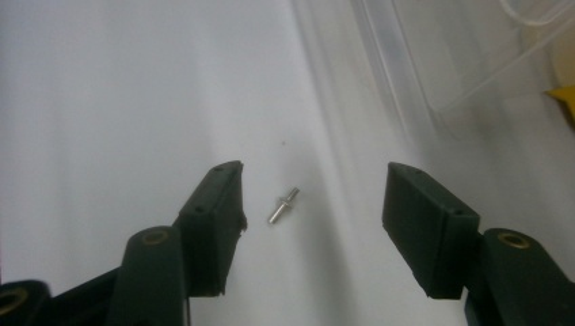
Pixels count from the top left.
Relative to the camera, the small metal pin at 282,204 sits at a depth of 150 millimetres.
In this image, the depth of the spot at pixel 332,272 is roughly 145 millimetres.
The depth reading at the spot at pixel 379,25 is 175 millimetres.
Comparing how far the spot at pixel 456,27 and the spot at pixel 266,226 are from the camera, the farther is the spot at pixel 456,27.
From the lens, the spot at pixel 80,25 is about 170 millimetres away.
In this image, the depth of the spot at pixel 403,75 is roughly 168 millimetres.
